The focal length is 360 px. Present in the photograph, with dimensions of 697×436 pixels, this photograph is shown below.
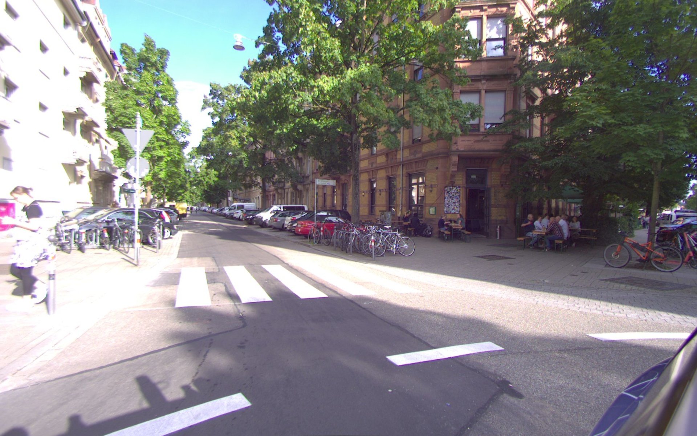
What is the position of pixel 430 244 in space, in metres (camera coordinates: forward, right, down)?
(15.74, 3.80, 1.29)

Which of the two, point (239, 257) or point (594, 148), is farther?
point (594, 148)

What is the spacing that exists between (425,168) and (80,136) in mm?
24981

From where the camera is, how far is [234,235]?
20639 mm

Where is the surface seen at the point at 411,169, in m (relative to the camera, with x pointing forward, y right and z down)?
(22.19, 4.16, -2.64)

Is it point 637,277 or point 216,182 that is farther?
point 216,182

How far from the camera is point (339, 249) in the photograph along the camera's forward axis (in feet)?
46.9

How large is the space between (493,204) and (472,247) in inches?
222

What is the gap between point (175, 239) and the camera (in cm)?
1754

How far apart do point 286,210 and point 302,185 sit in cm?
1592

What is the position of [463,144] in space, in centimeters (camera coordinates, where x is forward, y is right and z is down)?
(1828, 609, -338)

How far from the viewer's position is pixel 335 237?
47.5ft

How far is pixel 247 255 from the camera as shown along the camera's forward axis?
37.9 feet

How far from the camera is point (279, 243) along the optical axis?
16.8 m

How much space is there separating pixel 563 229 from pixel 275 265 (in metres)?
11.2

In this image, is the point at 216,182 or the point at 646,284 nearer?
the point at 646,284

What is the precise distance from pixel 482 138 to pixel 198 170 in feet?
194

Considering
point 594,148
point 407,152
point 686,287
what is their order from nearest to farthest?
point 686,287 → point 594,148 → point 407,152

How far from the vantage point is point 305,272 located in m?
8.87

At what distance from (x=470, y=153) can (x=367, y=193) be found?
34.4 ft

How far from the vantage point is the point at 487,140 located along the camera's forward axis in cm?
1812

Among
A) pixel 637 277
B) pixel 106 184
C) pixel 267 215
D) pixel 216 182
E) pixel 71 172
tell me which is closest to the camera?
pixel 637 277

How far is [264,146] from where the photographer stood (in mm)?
34239
